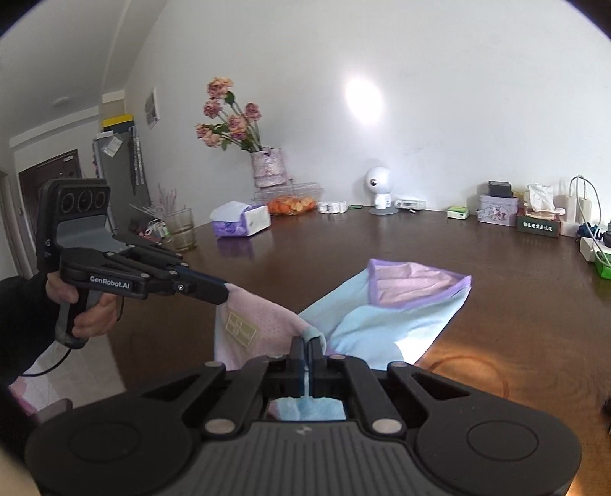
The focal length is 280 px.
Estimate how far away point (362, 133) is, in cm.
78.7
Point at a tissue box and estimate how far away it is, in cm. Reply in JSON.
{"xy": [241, 219], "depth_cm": 71.8}
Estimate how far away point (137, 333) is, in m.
0.361
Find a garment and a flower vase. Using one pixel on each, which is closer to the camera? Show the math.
Garment: at (386, 317), depth ≈ 28.6 cm
Flower vase: at (268, 168), depth ≈ 102.6 cm
Depths: 28.6 < 102.6
Closer to the camera: garment
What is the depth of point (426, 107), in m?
0.610
